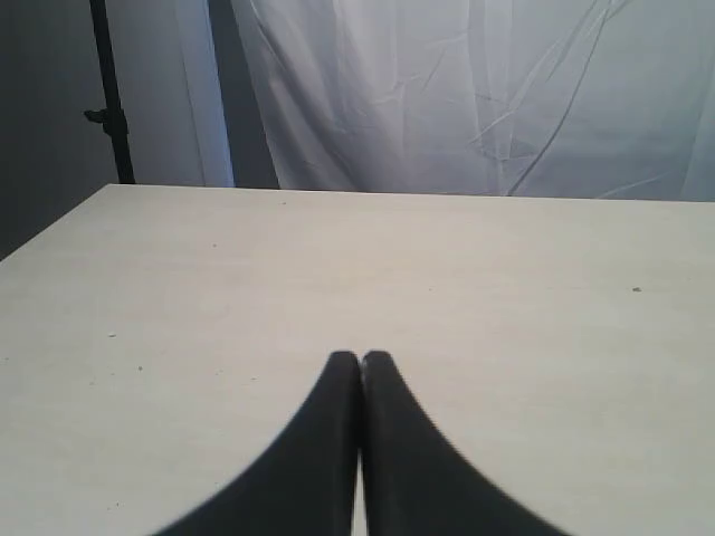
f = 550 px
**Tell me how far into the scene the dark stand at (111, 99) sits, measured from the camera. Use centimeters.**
75.7 cm

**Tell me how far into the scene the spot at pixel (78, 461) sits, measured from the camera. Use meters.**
0.336 m

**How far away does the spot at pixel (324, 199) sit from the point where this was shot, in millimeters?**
666 mm

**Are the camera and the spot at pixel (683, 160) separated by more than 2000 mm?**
no

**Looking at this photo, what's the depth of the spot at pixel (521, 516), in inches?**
2.5 in

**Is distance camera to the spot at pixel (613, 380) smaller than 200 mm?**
no

